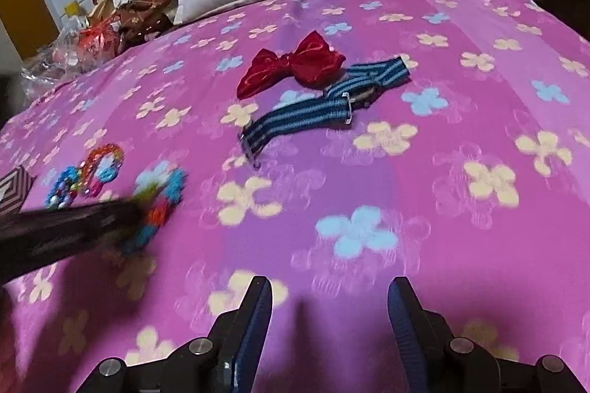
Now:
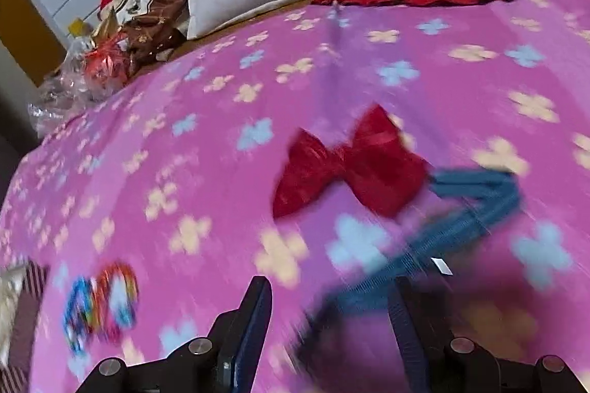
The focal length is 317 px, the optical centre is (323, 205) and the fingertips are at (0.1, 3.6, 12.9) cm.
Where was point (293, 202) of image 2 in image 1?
[253, 84]
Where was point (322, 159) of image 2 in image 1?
[275, 61]
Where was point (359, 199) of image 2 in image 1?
[298, 79]
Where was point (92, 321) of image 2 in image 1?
[76, 186]
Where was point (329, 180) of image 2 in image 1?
[279, 71]
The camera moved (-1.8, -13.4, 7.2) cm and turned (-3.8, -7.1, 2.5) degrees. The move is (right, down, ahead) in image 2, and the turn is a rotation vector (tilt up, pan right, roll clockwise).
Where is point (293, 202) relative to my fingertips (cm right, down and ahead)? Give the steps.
Same point in image 1: (253, 84)
Lens distortion: too large to triangulate
Estimated depth ≈ 21.8 cm
Right of the camera = (x - centre x) × depth / focal length = (293 - 323) × 21.8 / 317 = -2.1 cm
Down from the camera = (y - centre y) × depth / focal length = (202 - 205) × 21.8 / 317 = -0.2 cm
From the fingertips = (right, down, depth) - fingertips = (-2.1, -0.2, 21.8) - (0.1, 3.6, 12.9) = (-2.2, -3.8, 8.9) cm
Would closing now pinch that exact spot? no
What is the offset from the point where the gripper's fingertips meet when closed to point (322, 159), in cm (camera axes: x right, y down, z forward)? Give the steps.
Same point in image 1: (275, 61)
Lens distortion: too large to triangulate
Estimated depth ≈ 21.7 cm
Right of the camera = (x - centre x) × depth / focal length = (322 - 323) × 21.7 / 317 = -0.1 cm
Down from the camera = (y - centre y) × depth / focal length = (159 - 205) × 21.7 / 317 = -3.1 cm
From the fingertips = (right, down, depth) - fingertips = (-0.1, -3.1, 21.7) - (0.1, 3.6, 12.9) = (-0.2, -6.7, 8.8) cm
Would closing now pinch that exact spot? no
